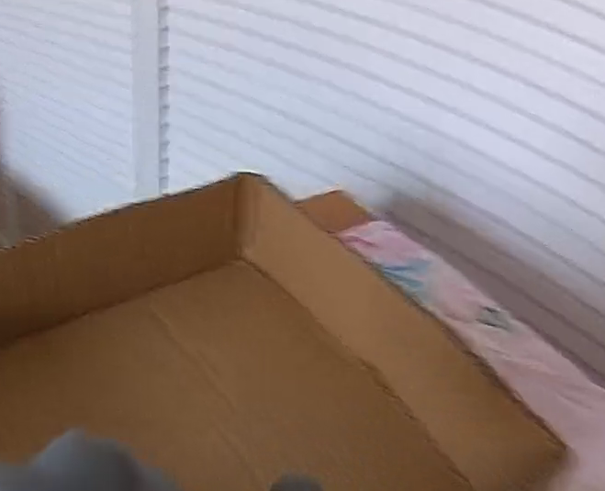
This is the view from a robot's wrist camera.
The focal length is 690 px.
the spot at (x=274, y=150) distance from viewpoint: 71.5 centimeters
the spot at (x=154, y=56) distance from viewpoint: 76.8 centimeters
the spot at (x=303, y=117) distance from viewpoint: 67.0 centimeters
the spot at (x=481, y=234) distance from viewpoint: 58.8 centimeters
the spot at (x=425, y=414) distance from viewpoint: 32.5 centimeters
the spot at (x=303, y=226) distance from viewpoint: 37.0 centimeters
